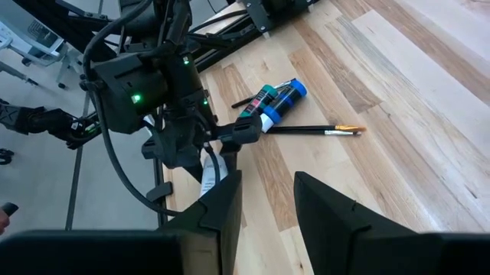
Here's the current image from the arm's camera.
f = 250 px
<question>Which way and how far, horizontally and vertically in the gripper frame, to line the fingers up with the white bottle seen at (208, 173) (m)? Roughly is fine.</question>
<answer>left by 0.07 meters, down by 0.13 meters</answer>
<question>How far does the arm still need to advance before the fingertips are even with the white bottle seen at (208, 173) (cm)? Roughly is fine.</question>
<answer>~25 centimeters</answer>
